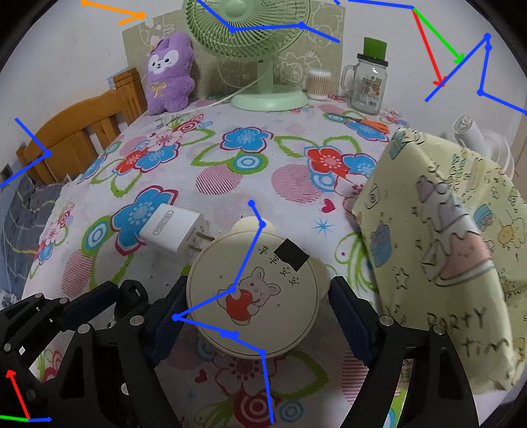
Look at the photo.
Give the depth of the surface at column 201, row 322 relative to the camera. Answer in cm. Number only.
9.2

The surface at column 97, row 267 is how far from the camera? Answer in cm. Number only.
15.2

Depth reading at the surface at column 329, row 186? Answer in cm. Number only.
20.9

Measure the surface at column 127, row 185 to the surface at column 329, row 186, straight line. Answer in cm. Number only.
25.8

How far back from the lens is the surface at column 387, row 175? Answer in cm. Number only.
11.1

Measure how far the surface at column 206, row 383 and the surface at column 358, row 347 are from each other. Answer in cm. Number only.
9.8

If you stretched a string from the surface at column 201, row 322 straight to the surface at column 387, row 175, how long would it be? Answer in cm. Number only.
14.1

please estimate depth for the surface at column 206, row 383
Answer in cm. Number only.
9.9

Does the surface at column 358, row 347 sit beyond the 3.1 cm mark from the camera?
Yes.

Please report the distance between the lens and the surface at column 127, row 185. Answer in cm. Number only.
22.8

